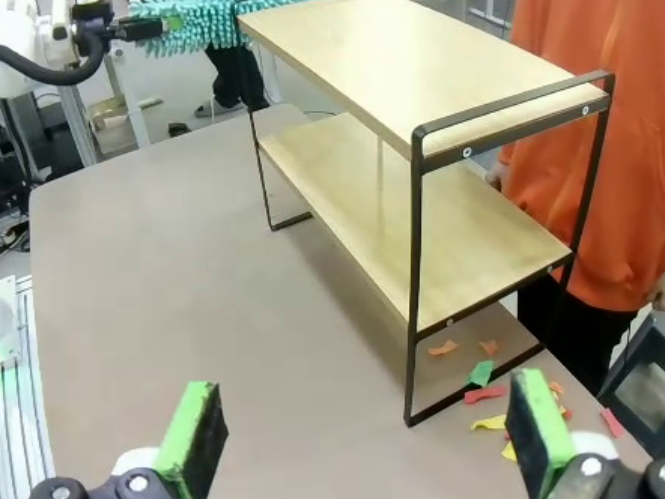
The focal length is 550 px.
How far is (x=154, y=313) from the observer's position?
73.2 cm

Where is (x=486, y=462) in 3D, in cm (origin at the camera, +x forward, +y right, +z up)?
(53.2, 16.3, -22.8)

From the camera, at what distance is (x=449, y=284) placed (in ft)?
1.68

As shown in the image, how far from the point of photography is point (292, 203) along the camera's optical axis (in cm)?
89.1

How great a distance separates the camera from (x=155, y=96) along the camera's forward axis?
3228 millimetres

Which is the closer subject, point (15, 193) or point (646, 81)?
point (646, 81)

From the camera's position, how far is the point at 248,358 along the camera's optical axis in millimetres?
664

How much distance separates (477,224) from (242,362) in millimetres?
328

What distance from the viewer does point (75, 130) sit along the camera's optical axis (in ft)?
7.00

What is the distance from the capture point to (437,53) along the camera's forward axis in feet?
1.58

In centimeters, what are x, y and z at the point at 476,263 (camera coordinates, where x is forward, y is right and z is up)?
(53.1, 14.4, -1.5)

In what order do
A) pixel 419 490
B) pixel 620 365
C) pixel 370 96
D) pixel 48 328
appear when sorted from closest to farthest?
pixel 370 96, pixel 419 490, pixel 48 328, pixel 620 365

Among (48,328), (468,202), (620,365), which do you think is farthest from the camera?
(620,365)

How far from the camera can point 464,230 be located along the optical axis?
0.57m

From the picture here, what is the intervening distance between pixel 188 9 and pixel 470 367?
2.237 feet

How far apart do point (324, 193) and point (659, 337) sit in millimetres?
968

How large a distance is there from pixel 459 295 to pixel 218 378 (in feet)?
1.04

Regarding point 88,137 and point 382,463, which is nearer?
point 382,463

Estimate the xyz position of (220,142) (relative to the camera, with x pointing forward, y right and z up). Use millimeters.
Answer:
(1066, -227, 217)

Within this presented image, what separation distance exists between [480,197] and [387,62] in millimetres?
214

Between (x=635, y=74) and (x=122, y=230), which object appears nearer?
(x=635, y=74)

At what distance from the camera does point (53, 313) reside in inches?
29.14

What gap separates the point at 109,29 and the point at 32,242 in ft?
1.32
